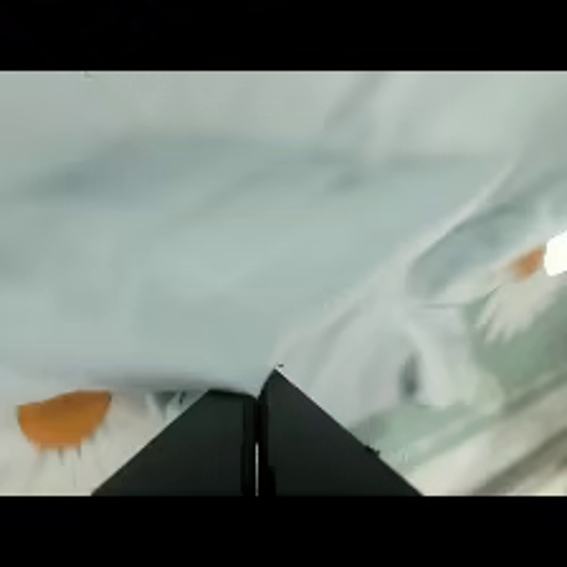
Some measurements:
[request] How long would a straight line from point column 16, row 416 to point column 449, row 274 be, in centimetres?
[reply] The Euclidean distance from point column 16, row 416 to point column 449, row 274 measures 24.3 cm.
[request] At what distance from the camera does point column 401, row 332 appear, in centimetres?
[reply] Looking through the camera, point column 401, row 332 is about 35.0 cm away.
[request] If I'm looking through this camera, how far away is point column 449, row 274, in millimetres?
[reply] The range from the camera to point column 449, row 274 is 353 mm.
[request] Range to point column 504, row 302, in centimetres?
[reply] Point column 504, row 302 appears at a camera distance of 40.5 cm.
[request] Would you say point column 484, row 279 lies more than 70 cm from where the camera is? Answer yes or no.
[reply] No
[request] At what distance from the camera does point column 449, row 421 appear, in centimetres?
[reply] The distance from the camera to point column 449, row 421 is 41.7 cm.
